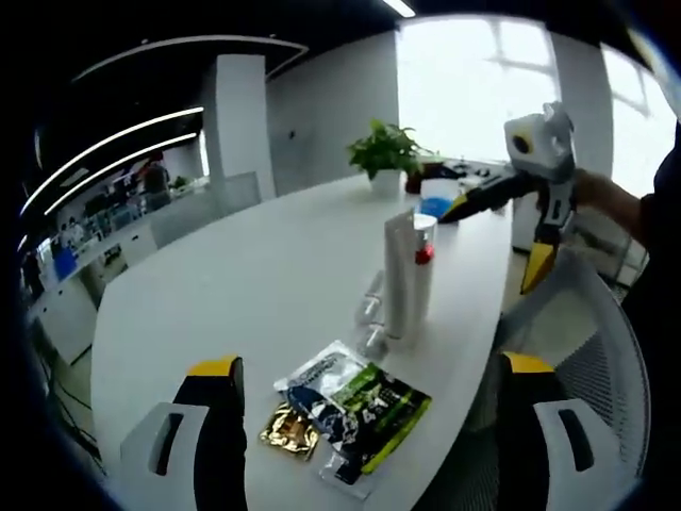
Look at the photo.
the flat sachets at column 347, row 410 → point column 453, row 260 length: 15.6 inches
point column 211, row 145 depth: 77.1 inches
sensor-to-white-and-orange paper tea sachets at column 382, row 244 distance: White-and-orange paper tea sachets not visible
